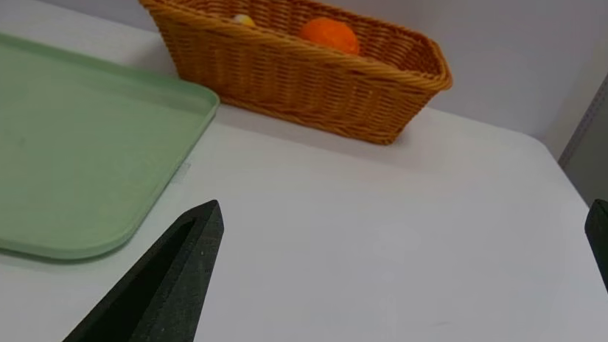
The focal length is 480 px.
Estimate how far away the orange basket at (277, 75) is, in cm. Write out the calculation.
Actual span ≈ 25.3 cm
Edge pixels: (153, 18), (430, 98)
Span in pixels = sqrt((430 - 153)^2 + (98 - 18)^2) = 288 px
Distance = focal length * actual span / span in pixels = 480 * 25.3 / 288 = 42.2 cm
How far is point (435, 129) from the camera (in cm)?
57.9
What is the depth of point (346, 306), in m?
0.290
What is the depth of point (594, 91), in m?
0.625
